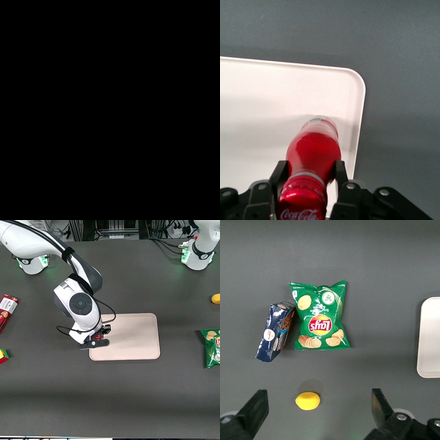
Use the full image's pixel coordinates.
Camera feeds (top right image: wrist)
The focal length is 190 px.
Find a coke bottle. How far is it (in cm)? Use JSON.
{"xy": [312, 150], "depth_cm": 15.5}
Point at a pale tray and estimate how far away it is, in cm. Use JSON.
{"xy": [234, 115], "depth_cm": 32.4}
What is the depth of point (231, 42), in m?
0.302
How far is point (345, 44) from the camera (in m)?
0.299
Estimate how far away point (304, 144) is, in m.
0.163
